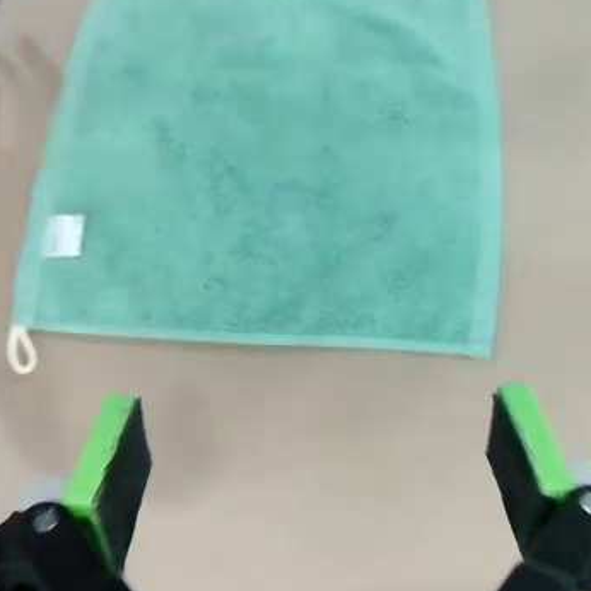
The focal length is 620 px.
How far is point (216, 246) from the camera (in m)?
0.43
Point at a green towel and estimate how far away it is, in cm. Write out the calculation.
Pixel: (277, 147)
Edge pixels: (46, 145), (500, 162)
Size in pixels = sqrt((500 - 46)^2 + (162 - 145)^2) = 454 px
Physical size ≈ 35.2 cm
Distance from the camera = focal length * physical size / size in pixels = 620 * 35.2 / 454 = 48.1 cm
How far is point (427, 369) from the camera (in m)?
0.40
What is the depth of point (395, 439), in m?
0.39
